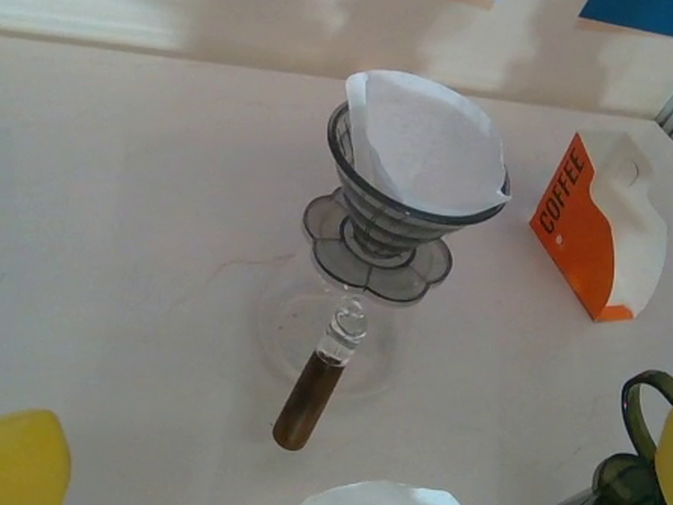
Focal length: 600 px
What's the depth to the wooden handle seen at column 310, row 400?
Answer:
Around 34 centimeters.
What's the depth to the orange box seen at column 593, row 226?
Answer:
Around 53 centimeters.
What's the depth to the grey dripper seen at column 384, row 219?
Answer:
Around 30 centimeters.
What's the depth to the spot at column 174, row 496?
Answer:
Around 35 centimeters.
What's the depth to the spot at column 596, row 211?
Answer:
Around 52 centimeters.
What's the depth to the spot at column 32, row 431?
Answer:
Around 9 centimeters.
